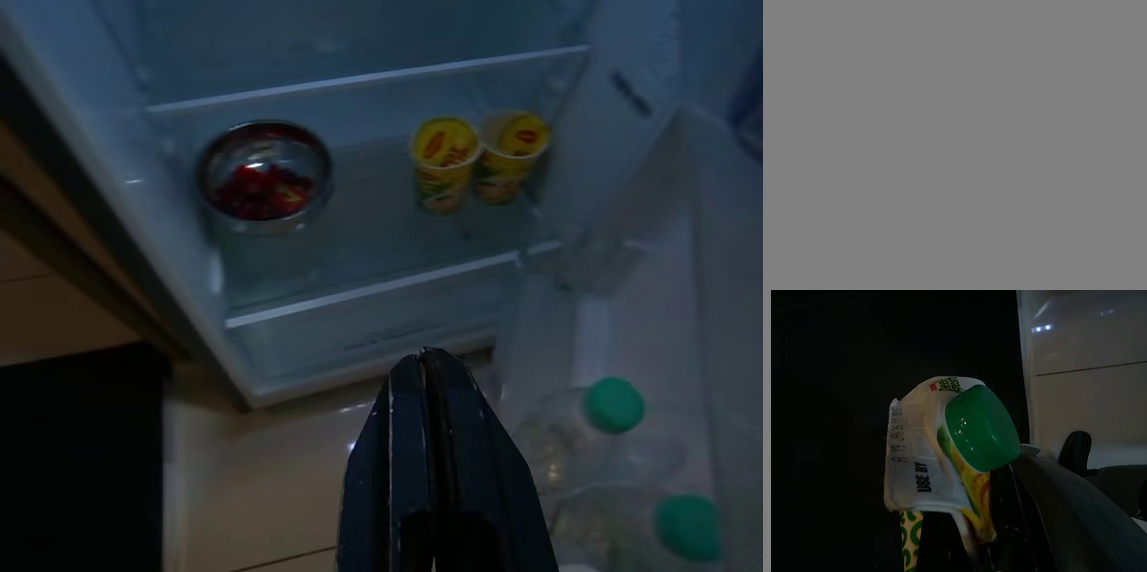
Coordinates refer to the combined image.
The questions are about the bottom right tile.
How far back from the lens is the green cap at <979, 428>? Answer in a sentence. The green cap at <979, 428> has a depth from the camera of 2.6 in.
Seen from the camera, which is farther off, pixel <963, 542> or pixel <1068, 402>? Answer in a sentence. Ranking pixel <963, 542> and pixel <1068, 402> by depth, the farther comes out as pixel <1068, 402>.
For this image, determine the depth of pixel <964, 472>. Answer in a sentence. From where the picture was taken, pixel <964, 472> is about 2.8 in away.
